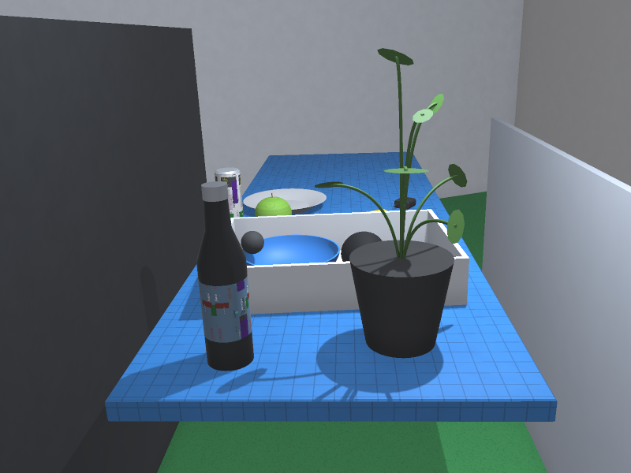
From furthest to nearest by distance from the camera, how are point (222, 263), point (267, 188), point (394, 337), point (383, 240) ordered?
point (267, 188) → point (383, 240) → point (394, 337) → point (222, 263)

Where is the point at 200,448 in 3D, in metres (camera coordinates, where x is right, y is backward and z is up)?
(-0.323, -1.628, -0.595)

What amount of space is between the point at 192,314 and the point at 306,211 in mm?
560

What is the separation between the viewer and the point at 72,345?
42.86 inches

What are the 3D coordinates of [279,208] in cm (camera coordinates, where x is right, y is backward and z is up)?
(-7.5, -120.2, 5.8)

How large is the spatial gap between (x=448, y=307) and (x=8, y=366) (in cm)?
67.4

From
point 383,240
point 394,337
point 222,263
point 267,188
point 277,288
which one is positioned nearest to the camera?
point 222,263

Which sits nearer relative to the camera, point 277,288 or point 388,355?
point 388,355

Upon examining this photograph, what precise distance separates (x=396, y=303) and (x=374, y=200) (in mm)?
128

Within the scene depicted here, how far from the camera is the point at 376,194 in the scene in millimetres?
1507

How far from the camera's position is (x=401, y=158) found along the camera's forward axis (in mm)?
700

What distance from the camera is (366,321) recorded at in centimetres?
74.0

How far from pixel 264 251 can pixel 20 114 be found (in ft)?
1.50

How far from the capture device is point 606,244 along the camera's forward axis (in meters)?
1.12

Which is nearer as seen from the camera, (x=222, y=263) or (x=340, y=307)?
(x=222, y=263)

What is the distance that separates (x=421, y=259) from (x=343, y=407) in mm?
207

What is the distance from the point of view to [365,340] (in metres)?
0.78

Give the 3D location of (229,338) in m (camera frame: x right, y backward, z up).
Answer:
(-0.104, -0.706, -0.125)

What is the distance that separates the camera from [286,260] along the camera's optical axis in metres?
1.04

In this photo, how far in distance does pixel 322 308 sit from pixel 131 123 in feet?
2.62

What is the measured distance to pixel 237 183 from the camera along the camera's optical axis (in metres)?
1.22

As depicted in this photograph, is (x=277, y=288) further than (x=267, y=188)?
No

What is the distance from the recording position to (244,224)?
1086 millimetres
